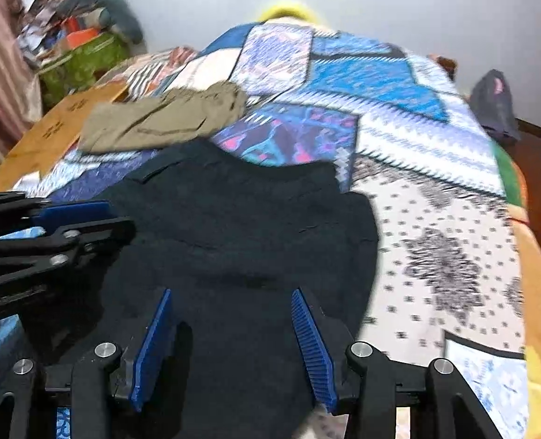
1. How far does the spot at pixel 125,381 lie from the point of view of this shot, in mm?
57 mm
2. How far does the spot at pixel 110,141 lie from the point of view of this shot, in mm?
444 mm
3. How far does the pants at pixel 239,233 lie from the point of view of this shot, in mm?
179 mm
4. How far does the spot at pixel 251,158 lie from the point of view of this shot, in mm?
339 mm
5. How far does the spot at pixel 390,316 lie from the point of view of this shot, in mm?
186 mm
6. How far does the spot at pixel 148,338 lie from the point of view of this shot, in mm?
73 mm
